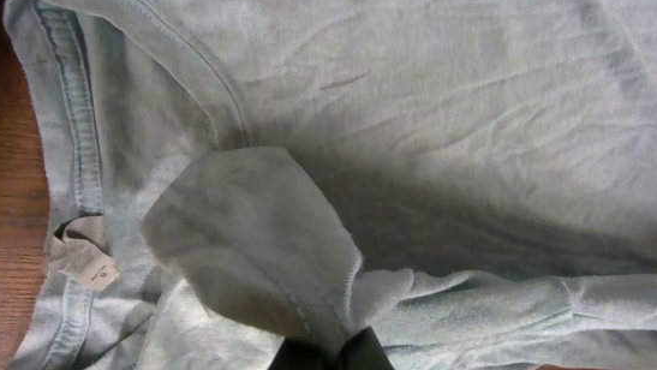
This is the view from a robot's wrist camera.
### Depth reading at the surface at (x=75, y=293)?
6.2 inches

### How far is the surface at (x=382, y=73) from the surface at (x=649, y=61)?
7.0 inches

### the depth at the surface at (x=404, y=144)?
7.8 inches

